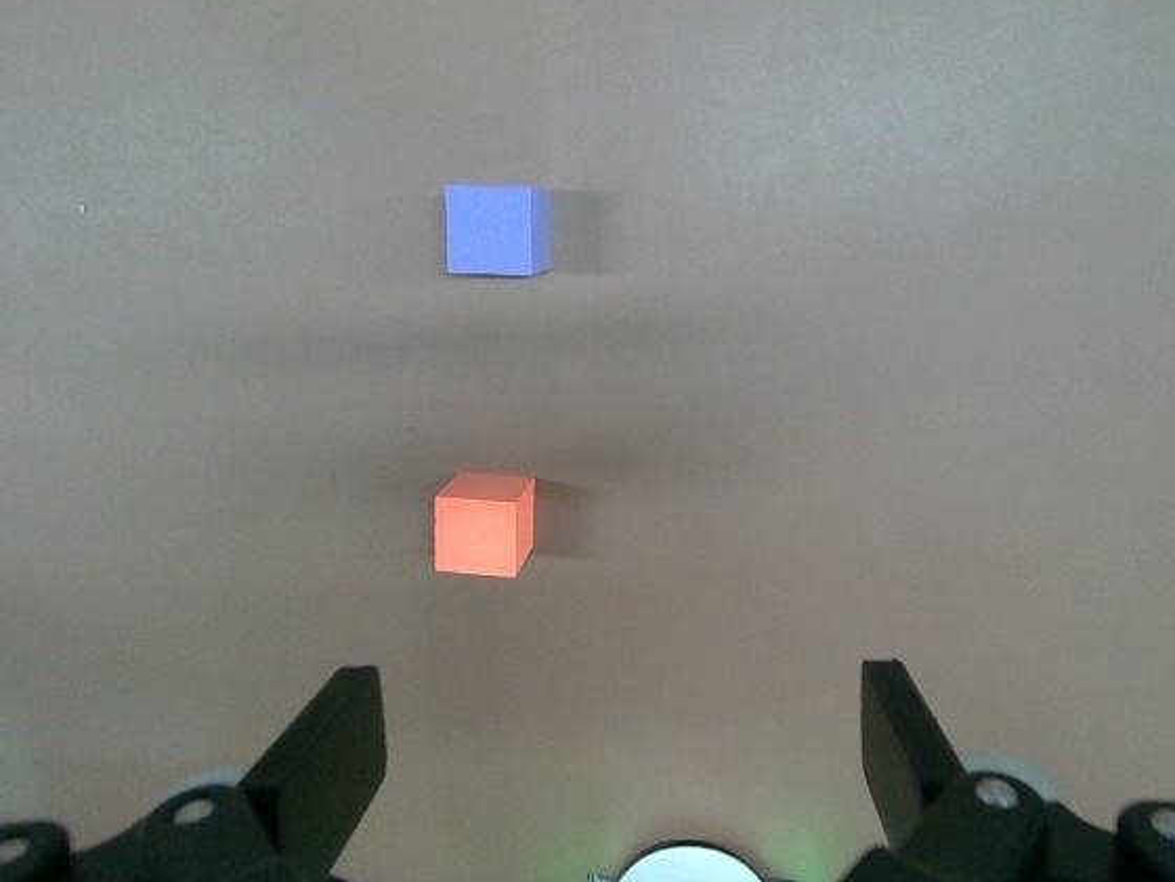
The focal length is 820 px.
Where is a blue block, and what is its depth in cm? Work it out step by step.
Position in the image: (496, 221)
Edge pixels: (447, 231), (550, 231)
Size in pixels = 550 - 447 = 103 px
True size ≈ 7.2 cm
Distance = focal length * true size / size in pixels = 820 * 7.2 / 103 = 57.3 cm
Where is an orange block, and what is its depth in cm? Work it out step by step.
Position in the image: (483, 509)
Edge pixels: (484, 473), (484, 574)
Size in pixels = 574 - 473 = 101 px
True size ≈ 7.9 cm
Distance = focal length * true size / size in pixels = 820 * 7.9 / 101 = 64.1 cm
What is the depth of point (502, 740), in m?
0.724
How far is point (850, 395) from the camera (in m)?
0.626
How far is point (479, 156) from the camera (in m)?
0.601
